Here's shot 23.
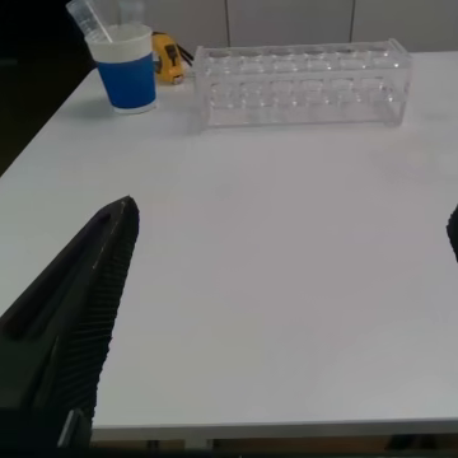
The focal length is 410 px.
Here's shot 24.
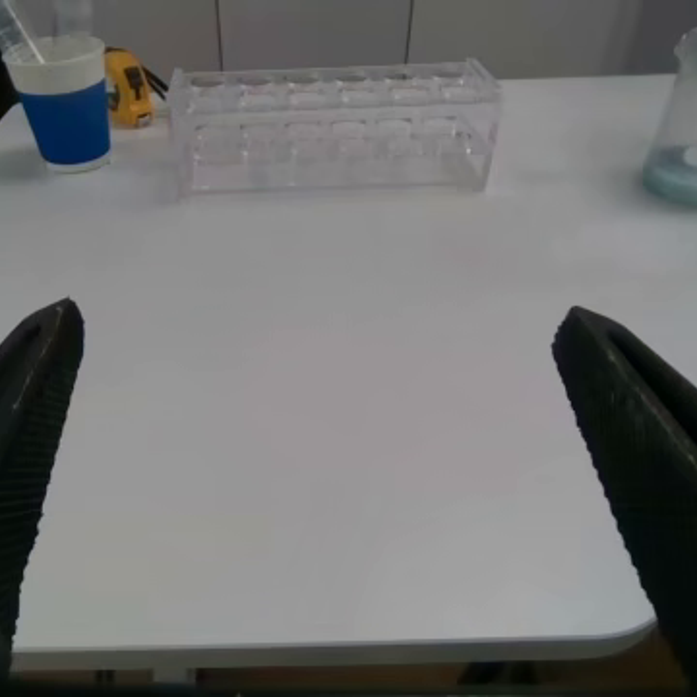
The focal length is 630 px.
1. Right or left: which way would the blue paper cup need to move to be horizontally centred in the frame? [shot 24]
right
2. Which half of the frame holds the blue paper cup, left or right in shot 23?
left
